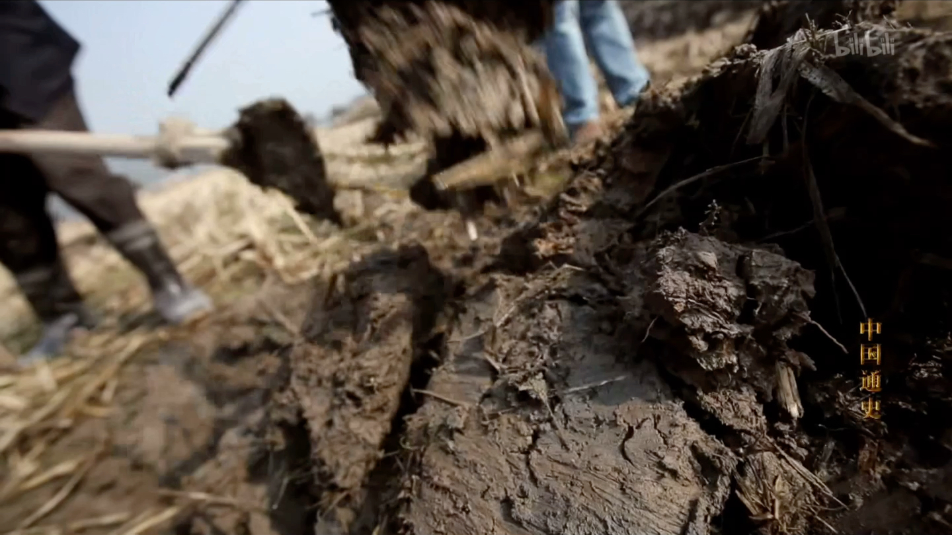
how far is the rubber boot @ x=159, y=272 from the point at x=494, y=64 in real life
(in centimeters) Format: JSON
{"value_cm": 140.9}
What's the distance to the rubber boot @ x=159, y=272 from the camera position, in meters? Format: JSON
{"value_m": 2.261}
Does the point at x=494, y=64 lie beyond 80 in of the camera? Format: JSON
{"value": false}
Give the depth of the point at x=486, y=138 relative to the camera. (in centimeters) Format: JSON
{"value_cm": 136.9}
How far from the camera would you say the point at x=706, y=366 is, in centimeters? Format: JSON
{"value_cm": 100.7}
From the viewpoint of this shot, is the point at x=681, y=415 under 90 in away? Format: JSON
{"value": true}
